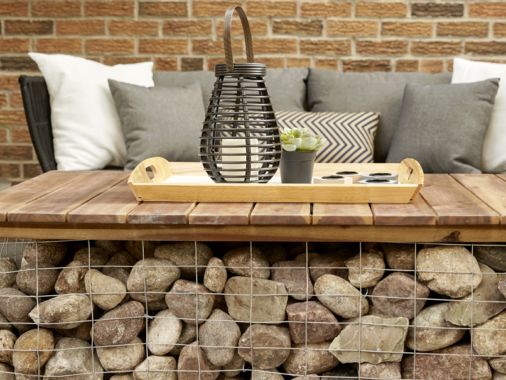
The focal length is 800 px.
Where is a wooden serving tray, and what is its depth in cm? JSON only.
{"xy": [274, 192], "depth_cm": 155.5}
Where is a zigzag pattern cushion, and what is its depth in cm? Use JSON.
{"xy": [337, 133], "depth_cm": 225.8}
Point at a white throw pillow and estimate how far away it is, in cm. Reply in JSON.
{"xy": [87, 109], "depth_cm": 229.4}
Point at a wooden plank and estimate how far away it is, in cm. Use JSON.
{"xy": [304, 231], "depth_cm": 149.3}
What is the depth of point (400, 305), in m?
1.541
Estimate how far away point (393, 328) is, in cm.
153.5
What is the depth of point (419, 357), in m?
1.548
